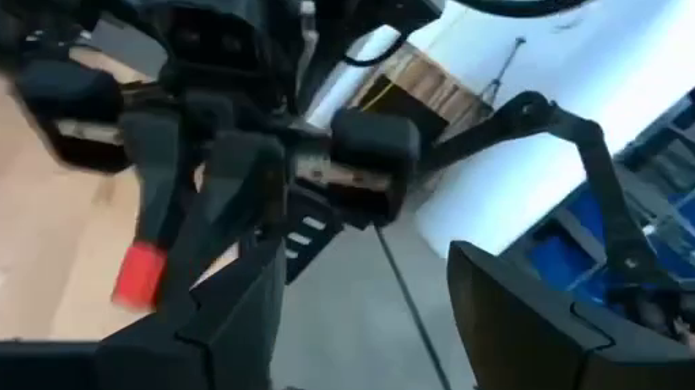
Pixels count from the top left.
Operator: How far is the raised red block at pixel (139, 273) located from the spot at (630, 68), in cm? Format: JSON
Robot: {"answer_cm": 380}
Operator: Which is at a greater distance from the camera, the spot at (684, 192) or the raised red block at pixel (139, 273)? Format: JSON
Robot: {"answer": "spot at (684, 192)"}
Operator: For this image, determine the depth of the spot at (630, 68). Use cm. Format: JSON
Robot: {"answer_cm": 319}
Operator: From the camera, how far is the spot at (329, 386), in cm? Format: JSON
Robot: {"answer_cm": 175}
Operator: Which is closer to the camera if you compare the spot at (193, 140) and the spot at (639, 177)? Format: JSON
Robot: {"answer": "spot at (193, 140)"}
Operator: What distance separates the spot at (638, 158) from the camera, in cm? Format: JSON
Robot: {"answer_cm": 403}
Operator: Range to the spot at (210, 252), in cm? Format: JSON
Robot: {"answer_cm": 18}
